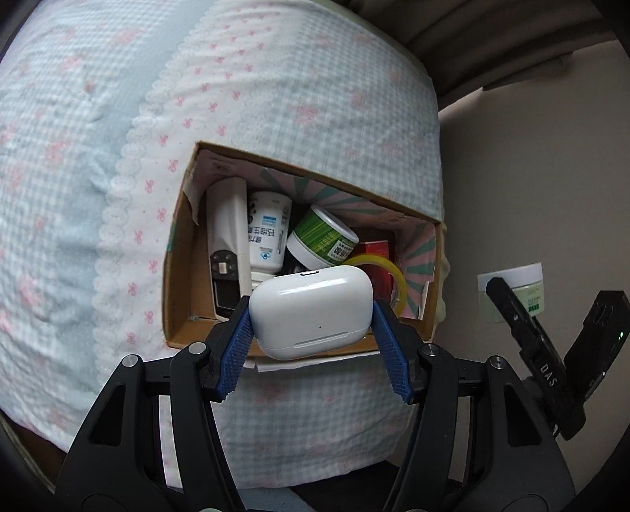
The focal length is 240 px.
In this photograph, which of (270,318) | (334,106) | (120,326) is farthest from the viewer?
(334,106)

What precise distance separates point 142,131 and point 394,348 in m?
0.34

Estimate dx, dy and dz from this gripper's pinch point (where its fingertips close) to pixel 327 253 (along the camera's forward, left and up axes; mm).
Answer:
(120, -16, 30)

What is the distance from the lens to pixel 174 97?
0.24 metres

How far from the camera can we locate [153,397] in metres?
0.06

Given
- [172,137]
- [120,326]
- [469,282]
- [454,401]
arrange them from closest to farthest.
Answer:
1. [454,401]
2. [120,326]
3. [172,137]
4. [469,282]

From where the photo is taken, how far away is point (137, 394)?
0.157 feet

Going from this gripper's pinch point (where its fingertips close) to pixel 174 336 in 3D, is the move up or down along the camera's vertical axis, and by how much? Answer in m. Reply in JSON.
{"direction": "down", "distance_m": 0.040}

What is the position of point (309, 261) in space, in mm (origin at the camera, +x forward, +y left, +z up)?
(253, 3, -14)

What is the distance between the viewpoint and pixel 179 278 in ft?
0.65

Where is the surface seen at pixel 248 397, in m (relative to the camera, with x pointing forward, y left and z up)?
(0.266, 0.085, -0.198)

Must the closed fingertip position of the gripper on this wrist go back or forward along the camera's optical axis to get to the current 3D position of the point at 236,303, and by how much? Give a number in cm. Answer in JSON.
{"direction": "forward", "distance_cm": 10.2}

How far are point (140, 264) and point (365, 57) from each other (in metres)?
0.55

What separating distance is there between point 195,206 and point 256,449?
1.131ft

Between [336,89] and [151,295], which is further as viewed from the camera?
[336,89]

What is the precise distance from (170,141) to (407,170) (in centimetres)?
38.9

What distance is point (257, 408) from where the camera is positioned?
0.885 ft

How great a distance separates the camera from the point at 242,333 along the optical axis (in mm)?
95

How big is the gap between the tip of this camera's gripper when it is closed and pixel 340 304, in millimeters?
28

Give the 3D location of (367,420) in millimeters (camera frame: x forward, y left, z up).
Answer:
(346, -100, -312)

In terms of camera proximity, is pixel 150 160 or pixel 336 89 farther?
pixel 336 89

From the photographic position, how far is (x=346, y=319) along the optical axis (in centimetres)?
10.9

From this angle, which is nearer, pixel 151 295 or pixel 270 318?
pixel 270 318

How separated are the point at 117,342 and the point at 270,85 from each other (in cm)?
40.3

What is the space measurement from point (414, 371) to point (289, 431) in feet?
1.06

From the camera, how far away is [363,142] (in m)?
0.36

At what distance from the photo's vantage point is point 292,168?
0.702 ft
